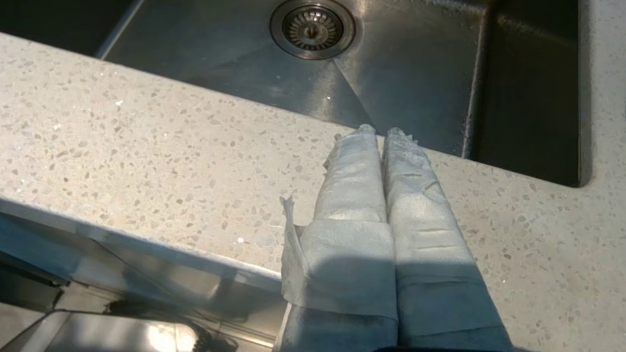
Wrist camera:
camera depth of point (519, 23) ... 18.6 in.
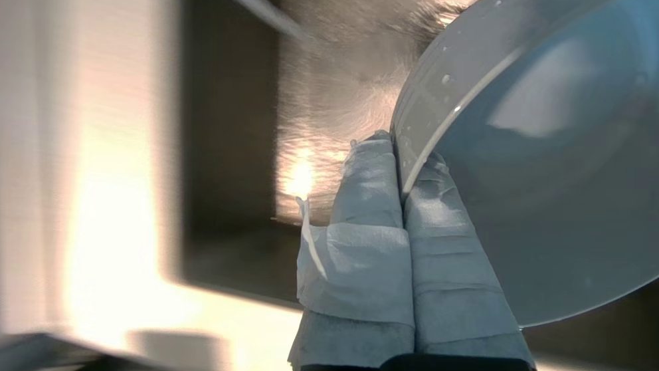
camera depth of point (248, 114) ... 21.1 in.
